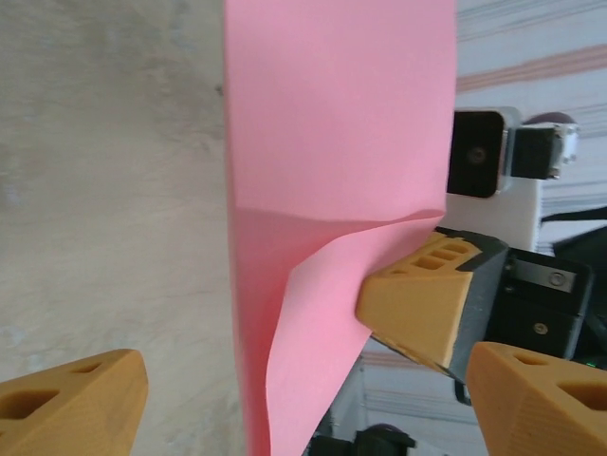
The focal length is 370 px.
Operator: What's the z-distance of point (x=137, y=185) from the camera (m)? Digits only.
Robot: 0.29
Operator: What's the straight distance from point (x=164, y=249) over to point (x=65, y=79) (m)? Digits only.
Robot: 0.14
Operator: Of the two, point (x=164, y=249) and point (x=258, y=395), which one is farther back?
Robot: point (x=164, y=249)
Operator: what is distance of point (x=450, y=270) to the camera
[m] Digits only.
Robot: 0.13
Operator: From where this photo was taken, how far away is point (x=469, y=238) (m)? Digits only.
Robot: 0.16
